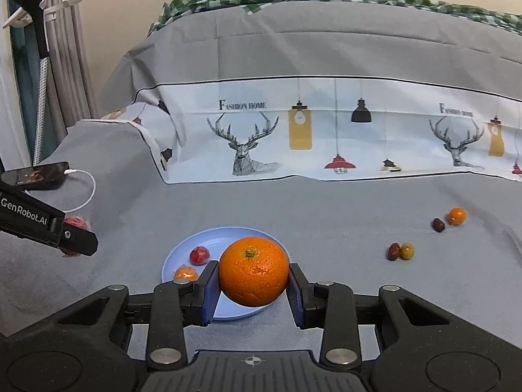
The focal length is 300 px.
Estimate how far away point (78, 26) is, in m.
0.89
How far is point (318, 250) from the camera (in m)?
0.50
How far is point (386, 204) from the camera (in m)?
0.59
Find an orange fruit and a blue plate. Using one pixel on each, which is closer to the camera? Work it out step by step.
Orange fruit: pixel (253, 266), depth ~ 12.5 cm
Blue plate: pixel (216, 238), depth ~ 52.0 cm
Compare the depths: 12.5 < 52.0
Closer to the camera: orange fruit
